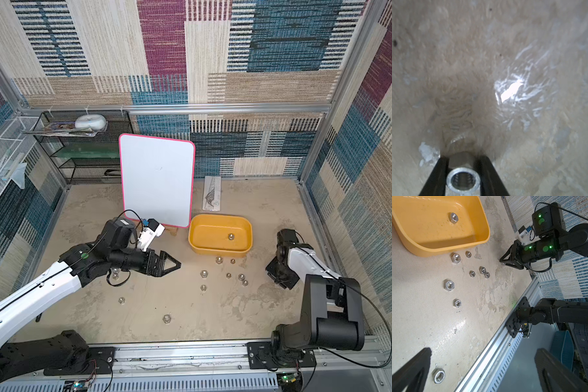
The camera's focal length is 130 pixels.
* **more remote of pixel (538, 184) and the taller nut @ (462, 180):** Pixel (538, 184)
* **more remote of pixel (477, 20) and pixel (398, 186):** Pixel (398, 186)
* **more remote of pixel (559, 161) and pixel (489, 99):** Pixel (559, 161)
